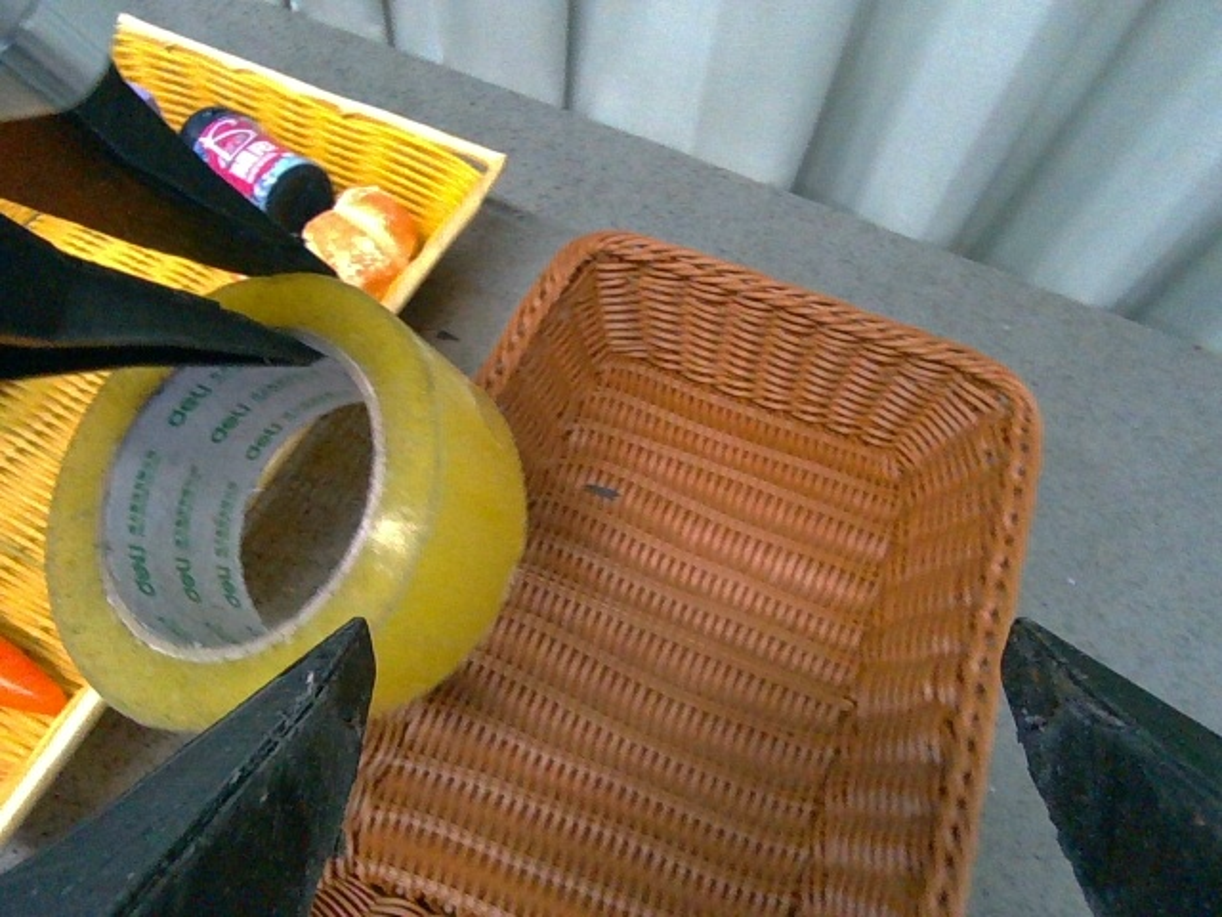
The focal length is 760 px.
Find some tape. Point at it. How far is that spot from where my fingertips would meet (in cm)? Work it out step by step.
Where the fingertips would meet: pixel (672, 638), depth ≈ 10.0 cm
Tape: pixel (239, 511), depth ≈ 22.8 cm
Ahead = object depth - fingertip depth = 22.8 - 10.0 = 12.8 cm
Right of the fingertips ≈ -12.0 cm
Down from the fingertips ≈ -0.9 cm
Distance = sqrt(ahead^2 + right^2 + down^2) = sqrt(12.8^2 + (-12.0)^2 + (-0.9)^2) = 17.6 cm
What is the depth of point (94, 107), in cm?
15.6
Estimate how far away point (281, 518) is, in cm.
36.5
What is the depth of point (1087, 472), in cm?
41.8
